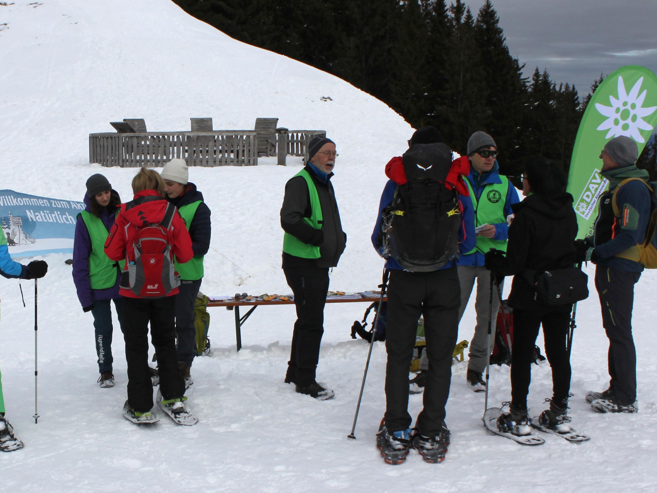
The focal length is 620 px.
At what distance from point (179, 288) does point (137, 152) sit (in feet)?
36.6

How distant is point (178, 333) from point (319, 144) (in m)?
2.03

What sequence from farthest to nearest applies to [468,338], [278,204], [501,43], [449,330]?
[501,43] → [278,204] → [468,338] → [449,330]

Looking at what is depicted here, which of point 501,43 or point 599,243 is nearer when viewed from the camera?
point 599,243

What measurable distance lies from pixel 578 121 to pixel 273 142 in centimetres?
3493

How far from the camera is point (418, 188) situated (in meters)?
3.74

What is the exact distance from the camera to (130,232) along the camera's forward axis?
4230 millimetres

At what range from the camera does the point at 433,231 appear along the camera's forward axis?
373cm

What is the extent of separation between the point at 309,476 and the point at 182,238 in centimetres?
185

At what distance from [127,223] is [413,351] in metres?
2.51

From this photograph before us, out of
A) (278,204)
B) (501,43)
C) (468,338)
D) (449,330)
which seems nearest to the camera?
(449,330)

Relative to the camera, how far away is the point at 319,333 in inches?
200

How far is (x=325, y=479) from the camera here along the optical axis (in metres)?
3.55

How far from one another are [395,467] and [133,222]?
233 centimetres

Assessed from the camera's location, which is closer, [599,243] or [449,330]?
[449,330]

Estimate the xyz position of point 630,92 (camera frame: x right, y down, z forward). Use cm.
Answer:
(406, -207, 833)

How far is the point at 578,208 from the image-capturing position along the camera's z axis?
867 centimetres

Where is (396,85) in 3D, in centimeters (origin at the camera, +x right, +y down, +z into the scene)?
(431, -1015, 3914)

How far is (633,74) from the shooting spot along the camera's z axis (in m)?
8.41

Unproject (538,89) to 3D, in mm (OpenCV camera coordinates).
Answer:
(14294, -10717, 42290)

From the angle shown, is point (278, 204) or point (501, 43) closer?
point (278, 204)

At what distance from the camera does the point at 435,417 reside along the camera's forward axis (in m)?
3.88

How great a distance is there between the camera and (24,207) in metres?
9.74
